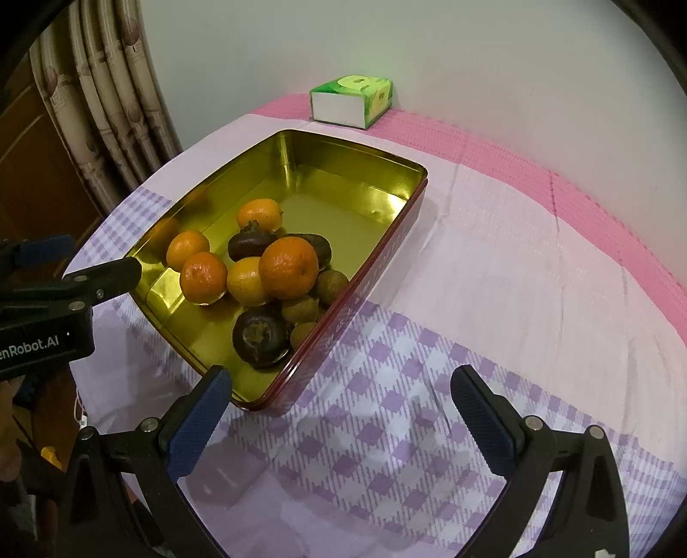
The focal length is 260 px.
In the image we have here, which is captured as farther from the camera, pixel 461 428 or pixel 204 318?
pixel 204 318

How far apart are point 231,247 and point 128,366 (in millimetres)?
140

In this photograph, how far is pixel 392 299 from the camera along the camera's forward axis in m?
0.197

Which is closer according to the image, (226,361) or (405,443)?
(405,443)

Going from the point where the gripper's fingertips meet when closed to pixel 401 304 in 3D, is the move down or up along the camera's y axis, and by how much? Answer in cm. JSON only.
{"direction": "up", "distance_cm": 2.7}

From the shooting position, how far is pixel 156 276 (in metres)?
0.204

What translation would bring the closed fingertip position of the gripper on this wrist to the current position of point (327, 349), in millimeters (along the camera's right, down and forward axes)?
(-10, 0, 35)

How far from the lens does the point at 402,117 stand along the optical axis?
1.254 ft

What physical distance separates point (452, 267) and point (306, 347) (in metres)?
0.148

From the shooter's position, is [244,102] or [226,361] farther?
[244,102]

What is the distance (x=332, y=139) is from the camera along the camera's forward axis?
0.239m

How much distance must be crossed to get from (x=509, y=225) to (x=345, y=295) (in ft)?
0.720

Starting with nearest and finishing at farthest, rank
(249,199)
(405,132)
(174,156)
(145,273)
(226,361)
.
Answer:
1. (226,361)
2. (145,273)
3. (249,199)
4. (405,132)
5. (174,156)

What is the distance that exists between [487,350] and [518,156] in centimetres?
36.4

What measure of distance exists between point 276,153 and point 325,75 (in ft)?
1.029

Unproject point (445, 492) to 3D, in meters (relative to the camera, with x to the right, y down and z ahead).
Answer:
(0.065, 0.127, 0.122)

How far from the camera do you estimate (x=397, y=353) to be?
17.5cm

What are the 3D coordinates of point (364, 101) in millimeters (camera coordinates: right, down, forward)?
(32, -274, 310)

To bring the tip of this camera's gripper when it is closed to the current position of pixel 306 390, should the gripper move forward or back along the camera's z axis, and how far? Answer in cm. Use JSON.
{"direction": "forward", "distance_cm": 3.3}

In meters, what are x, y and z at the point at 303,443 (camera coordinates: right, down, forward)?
(-0.024, 0.094, 0.144)

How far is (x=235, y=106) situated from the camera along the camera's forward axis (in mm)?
571

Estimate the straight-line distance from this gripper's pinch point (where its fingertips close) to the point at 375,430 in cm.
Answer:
5.7

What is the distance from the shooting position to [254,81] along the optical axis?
0.478 meters

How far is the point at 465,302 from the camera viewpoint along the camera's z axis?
0.195 metres

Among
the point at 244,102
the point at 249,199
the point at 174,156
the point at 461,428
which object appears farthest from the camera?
the point at 174,156

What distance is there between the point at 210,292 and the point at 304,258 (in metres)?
0.079

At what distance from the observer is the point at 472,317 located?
0.616ft
